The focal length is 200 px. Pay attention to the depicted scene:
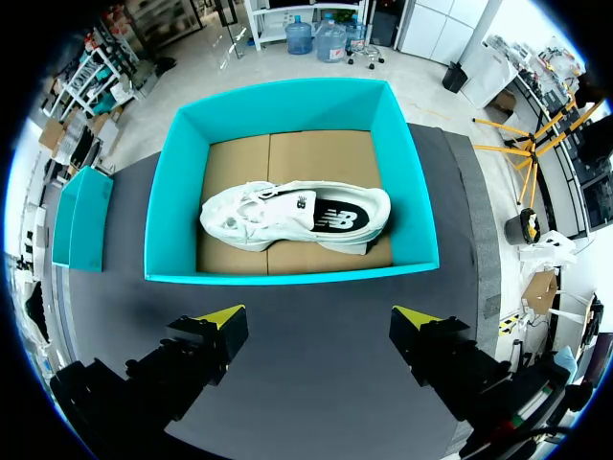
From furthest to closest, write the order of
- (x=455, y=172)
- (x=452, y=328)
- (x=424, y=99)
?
1. (x=424, y=99)
2. (x=455, y=172)
3. (x=452, y=328)

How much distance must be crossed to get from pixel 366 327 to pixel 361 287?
7.1cm

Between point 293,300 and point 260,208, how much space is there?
16.2 cm

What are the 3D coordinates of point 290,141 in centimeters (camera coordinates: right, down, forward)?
(-5.8, -18.9, 36.8)

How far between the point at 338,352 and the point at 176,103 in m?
2.505

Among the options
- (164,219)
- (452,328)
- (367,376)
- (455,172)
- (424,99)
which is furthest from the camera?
(424,99)

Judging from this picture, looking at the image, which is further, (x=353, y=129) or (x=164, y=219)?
(x=353, y=129)

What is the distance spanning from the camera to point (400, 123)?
0.760ft

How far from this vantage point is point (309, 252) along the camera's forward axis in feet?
1.086

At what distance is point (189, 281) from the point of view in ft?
0.629

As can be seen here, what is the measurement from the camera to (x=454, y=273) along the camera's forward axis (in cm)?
32.9

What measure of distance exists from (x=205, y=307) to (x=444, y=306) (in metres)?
0.456

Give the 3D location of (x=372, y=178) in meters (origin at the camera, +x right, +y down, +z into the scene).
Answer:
(0.097, -0.106, 0.354)

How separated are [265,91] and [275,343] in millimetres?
423

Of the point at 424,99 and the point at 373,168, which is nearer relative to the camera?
the point at 373,168

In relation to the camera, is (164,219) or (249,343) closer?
(164,219)

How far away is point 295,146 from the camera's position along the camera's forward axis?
366 millimetres

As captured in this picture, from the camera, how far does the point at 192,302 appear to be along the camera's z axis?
12.54 inches

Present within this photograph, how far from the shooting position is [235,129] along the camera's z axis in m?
0.341

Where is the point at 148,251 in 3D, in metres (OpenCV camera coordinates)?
(-0.232, 0.021, 0.200)

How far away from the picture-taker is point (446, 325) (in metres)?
0.066

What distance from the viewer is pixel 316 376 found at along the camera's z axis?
297mm

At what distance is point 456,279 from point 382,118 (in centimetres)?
33.3
